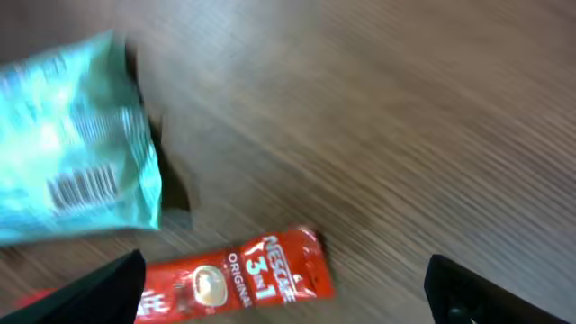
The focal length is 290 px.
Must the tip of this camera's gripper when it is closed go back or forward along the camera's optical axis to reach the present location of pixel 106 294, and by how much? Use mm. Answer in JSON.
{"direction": "back", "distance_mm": 19}

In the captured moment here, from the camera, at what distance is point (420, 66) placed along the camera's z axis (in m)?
0.12

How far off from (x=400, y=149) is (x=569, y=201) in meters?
0.07

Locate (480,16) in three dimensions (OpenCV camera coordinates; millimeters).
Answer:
(77, -57, 115)

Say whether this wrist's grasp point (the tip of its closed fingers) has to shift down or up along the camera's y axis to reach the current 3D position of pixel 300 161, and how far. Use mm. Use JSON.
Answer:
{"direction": "up", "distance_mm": 35}

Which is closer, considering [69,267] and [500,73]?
[500,73]

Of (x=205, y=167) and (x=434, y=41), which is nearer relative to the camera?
(x=434, y=41)

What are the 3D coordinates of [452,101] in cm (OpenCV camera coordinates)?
(6.9, -2.5, 11.9)

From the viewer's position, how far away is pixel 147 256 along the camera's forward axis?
0.485 feet

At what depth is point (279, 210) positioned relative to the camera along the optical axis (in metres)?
0.14

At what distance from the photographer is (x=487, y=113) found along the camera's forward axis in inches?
4.63

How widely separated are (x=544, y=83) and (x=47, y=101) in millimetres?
200

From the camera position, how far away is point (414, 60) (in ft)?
0.39

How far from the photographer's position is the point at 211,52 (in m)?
0.13

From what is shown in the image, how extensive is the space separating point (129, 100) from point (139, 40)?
3.0 centimetres

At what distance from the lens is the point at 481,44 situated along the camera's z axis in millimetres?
115

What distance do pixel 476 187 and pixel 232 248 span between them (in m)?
0.11

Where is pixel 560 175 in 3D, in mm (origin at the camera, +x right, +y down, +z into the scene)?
(110, 6, 116)

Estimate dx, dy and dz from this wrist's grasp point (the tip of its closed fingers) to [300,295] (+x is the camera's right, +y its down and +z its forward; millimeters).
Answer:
(7, 25, 35)

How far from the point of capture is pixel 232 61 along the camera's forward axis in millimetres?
132

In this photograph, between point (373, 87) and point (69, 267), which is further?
point (69, 267)

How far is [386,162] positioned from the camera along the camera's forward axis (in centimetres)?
12.6

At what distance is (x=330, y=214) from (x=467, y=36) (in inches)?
3.63

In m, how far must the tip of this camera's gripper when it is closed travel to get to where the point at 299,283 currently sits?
0.04

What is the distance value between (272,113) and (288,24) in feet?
0.13
